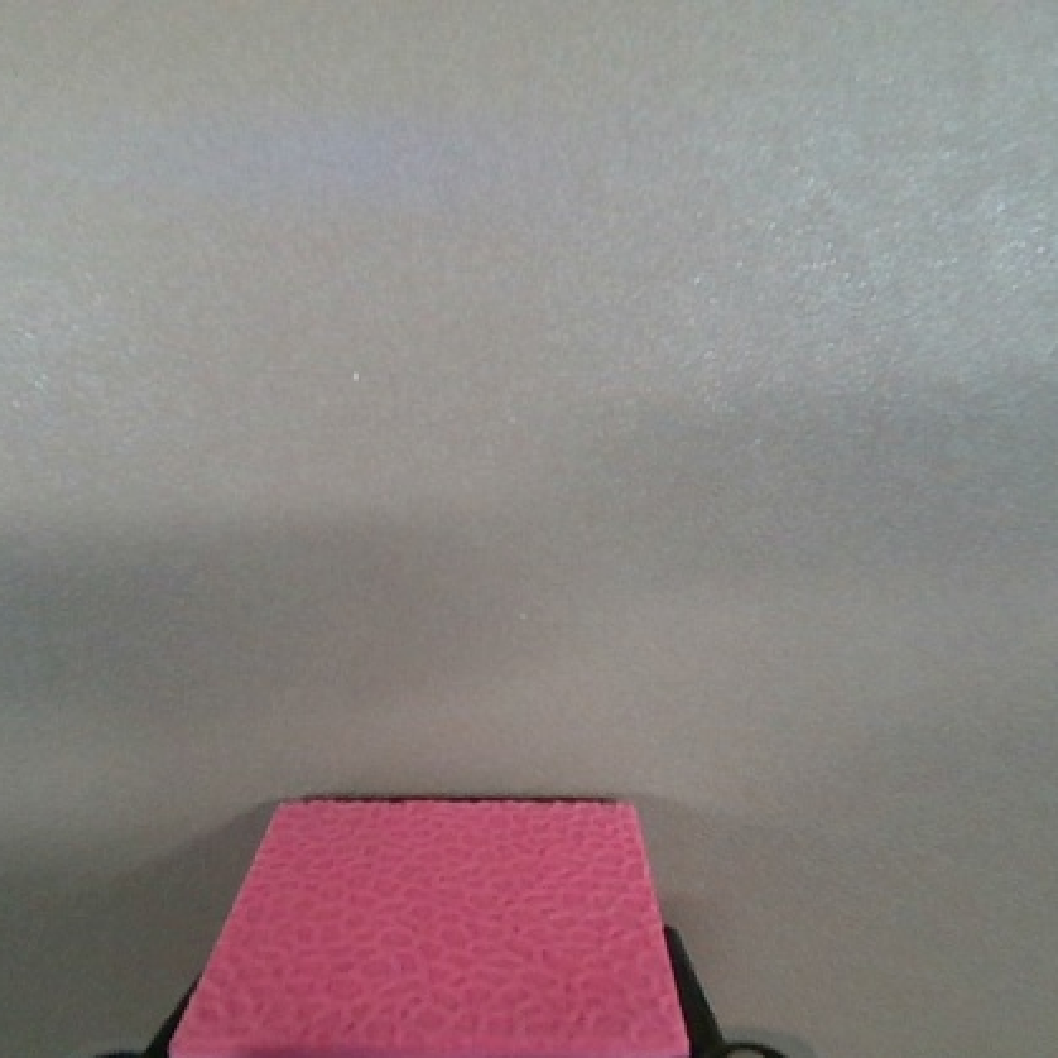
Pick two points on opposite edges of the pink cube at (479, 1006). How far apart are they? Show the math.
Real size ≈ 5.9 cm
Edge pixels: (190, 1006), (677, 1006)
Size in pixels = 677 - 190 = 487 px
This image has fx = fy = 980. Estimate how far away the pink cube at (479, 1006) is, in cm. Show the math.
Depth = focal length * real size / size in pixels = 980 * 5.9 / 487 = 11.9 cm
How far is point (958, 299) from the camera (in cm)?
15.7
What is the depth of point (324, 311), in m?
0.16
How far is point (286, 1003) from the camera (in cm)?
11.8
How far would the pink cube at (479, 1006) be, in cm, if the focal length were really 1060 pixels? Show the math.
Depth = focal length * real size / size in pixels = 1060 * 5.9 / 487 = 12.8 cm
